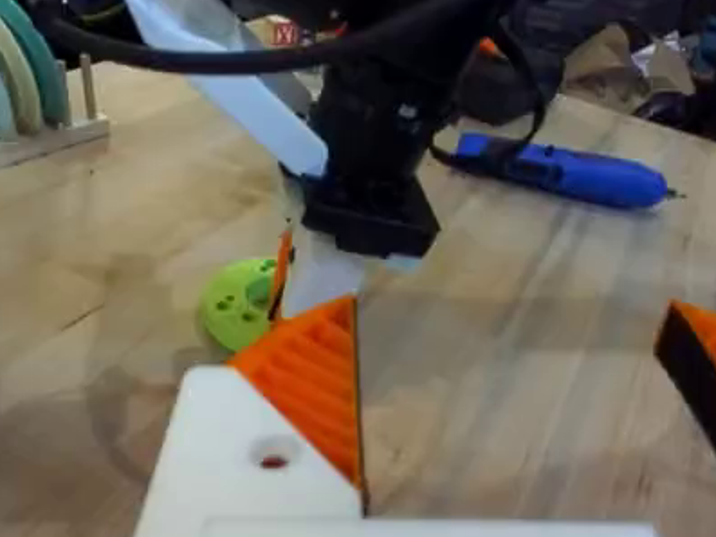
> What's nearer the camera in this picture, the spot at (394,469) or the spot at (271,81)? Answer in a sentence.
Out of the spot at (394,469) and the spot at (271,81), closest to the camera is the spot at (271,81).
> Out of the spot at (637,494) and the spot at (367,213), which one is the farther away? Answer in a sentence.
Given the spot at (637,494) and the spot at (367,213), the farther one from the lens is the spot at (637,494).
> Give me the depth of the spot at (550,505). In m, please. Answer in a sentence.
The estimated depth of the spot at (550,505) from the camera is 0.344 metres.
> need distance the spot at (394,469) to the spot at (367,213)
In m, please. Answer in a sentence.
The real-world distance between the spot at (394,469) and the spot at (367,213) is approximately 0.144 metres.
> In this picture, how far from the camera is the spot at (116,483)? In m, please. Answer in a sentence.
The spot at (116,483) is at a depth of 0.314 metres.
